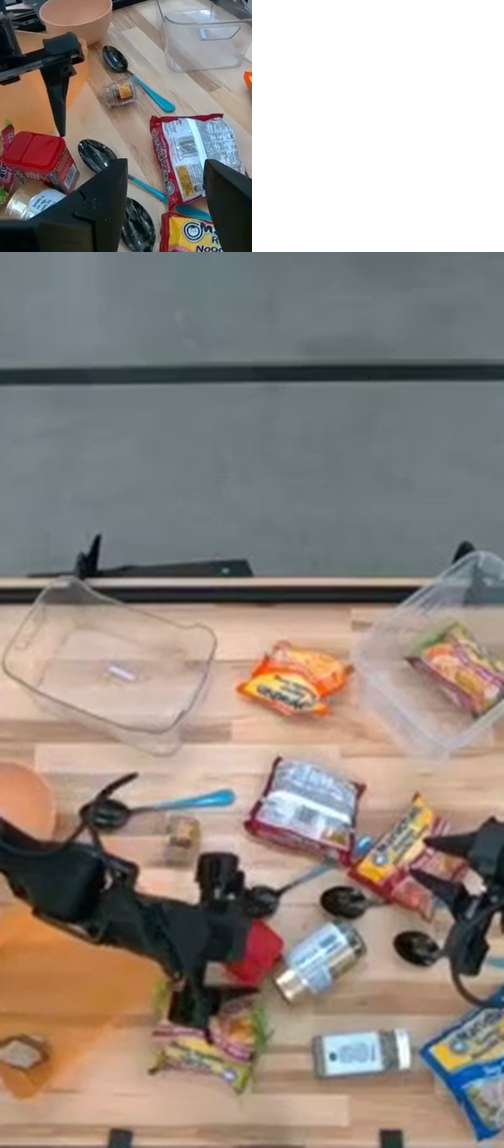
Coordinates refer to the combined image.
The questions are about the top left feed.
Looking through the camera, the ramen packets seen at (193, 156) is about 324 mm away.
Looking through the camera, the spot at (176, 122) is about 363 mm away.
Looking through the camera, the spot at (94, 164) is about 354 mm away.
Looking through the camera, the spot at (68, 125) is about 433 mm away.
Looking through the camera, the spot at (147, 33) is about 592 mm away.
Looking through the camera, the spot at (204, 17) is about 619 mm away.
